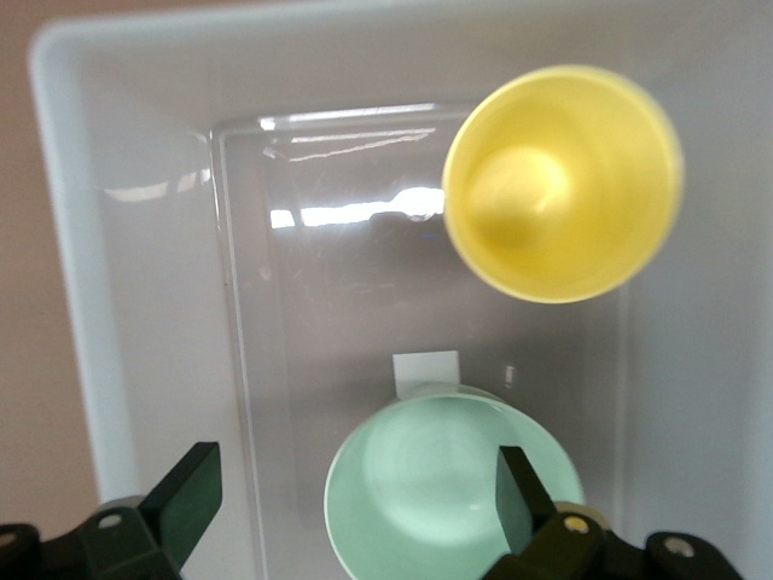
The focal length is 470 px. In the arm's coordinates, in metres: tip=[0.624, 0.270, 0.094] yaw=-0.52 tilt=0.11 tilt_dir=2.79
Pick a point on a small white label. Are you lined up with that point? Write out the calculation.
Small white label: at (426, 369)
Where the gripper would land: (391, 387)
Gap right in the picture ≈ 0.020 m
Gap up in the picture ≈ 0.011 m
Picture right, in the arm's axes = (cos(yaw), sin(yaw)) = (cos(-0.52), sin(-0.52)) = (0.868, -0.497)
Picture up, in the arm's axes = (-sin(yaw), cos(yaw)) = (0.497, 0.868)
Move = gap right × picture right + gap up × picture up = 0.020 × (0.868, -0.497) + 0.011 × (0.497, 0.868) = (0.023, 0.000) m
Target = tip + move = (0.624, 0.270) + (0.023, 0.000) = (0.647, 0.270) m
Length of the move = √(0.023² + 0.000²) = 0.023 m
Lined up (within 0.02 m)? 0.023 ≥ 0.02, so no
